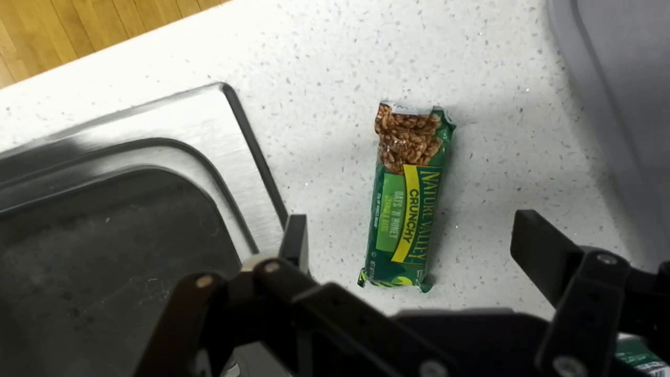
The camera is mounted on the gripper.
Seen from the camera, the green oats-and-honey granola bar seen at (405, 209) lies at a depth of 23.8 centimeters.
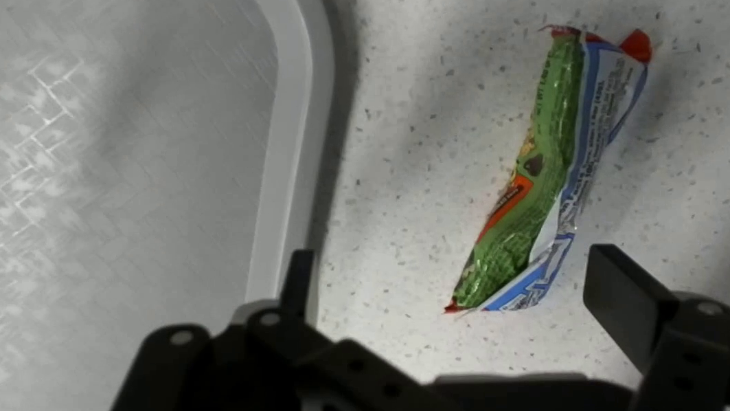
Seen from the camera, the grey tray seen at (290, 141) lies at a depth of 19.1 centimeters.
